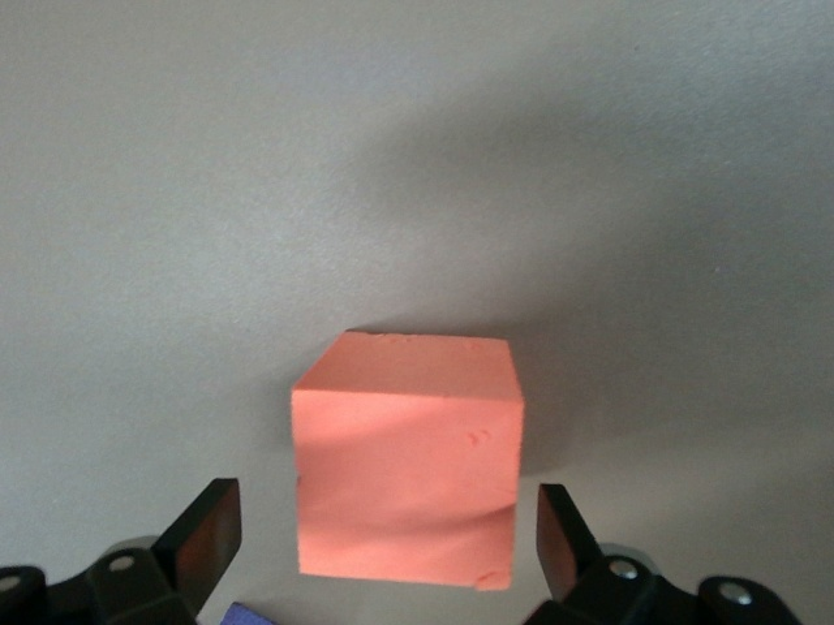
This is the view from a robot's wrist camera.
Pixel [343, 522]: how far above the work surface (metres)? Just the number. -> 0.060
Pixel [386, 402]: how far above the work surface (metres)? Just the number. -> 0.060
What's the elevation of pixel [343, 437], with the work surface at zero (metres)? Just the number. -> 0.060
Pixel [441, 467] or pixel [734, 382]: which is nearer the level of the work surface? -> pixel [734, 382]
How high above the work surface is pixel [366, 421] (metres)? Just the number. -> 0.060
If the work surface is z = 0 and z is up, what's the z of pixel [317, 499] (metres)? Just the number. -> 0.060
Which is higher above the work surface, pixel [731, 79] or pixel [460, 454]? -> pixel [460, 454]
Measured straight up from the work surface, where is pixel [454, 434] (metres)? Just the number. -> 0.060
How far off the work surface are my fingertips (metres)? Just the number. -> 0.039
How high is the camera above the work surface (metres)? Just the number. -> 0.183
